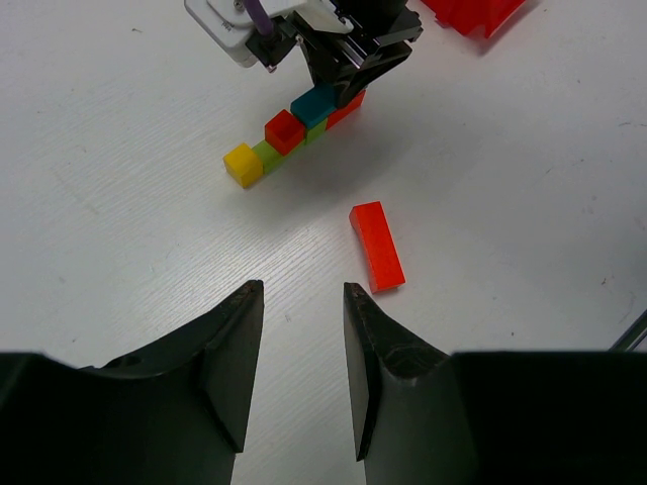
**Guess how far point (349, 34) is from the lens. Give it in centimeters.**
23.0 centimetres.

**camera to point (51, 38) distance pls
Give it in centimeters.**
38.8 centimetres.

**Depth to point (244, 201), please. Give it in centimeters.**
36.3 centimetres.

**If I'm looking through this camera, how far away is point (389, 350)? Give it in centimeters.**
8.3 centimetres.

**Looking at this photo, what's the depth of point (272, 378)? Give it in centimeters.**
32.4 centimetres.

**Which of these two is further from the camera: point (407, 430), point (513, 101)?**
Point (513, 101).

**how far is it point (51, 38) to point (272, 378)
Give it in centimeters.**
39.2 centimetres.

